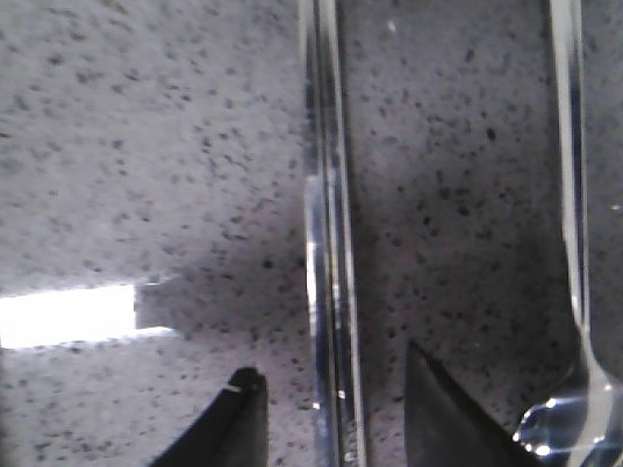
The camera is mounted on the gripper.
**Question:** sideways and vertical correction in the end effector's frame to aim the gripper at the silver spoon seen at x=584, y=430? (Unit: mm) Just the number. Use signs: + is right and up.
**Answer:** [+67, -31]

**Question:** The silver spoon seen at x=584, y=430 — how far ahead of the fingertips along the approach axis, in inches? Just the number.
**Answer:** 1.4

